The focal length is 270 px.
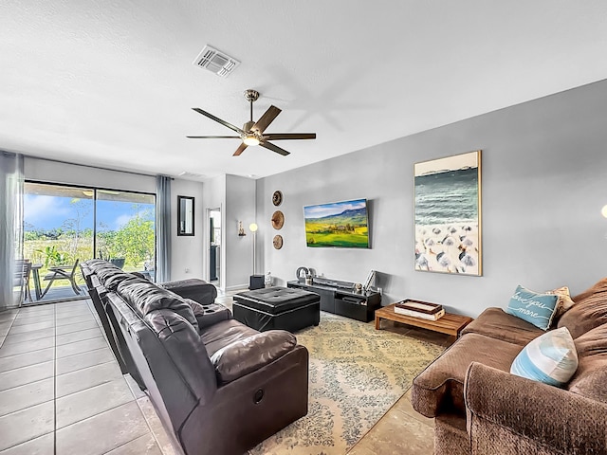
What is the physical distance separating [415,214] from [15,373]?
16.0 ft

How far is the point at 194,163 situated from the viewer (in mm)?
5570

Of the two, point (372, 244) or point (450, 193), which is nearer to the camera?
point (450, 193)

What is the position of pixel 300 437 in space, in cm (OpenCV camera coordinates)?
(-2, 139, 179)

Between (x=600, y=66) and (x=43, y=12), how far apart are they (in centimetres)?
450

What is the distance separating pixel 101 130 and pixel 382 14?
394 cm

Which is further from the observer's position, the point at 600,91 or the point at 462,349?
the point at 600,91

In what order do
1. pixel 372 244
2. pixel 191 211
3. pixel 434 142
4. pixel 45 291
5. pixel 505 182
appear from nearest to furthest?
pixel 505 182
pixel 434 142
pixel 372 244
pixel 45 291
pixel 191 211

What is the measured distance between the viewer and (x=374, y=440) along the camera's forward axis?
1.78 meters

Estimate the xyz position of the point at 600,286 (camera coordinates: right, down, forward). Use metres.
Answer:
(2.58, 0.51, 2.36)

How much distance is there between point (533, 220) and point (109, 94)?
15.8ft

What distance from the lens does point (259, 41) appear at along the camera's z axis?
2.11 m

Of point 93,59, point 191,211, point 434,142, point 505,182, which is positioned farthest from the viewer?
point 191,211

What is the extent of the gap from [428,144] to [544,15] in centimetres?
202

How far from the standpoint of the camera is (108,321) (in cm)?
243

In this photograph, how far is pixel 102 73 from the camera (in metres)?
2.52

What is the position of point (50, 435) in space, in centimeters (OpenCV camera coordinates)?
(-170, 140, 182)

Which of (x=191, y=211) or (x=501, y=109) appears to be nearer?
(x=501, y=109)

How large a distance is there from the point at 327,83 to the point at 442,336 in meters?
3.34

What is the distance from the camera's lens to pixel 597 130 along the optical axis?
269cm

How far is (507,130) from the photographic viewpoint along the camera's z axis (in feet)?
10.5

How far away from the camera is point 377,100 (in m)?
3.02

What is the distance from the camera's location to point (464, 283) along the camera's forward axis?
3518 millimetres
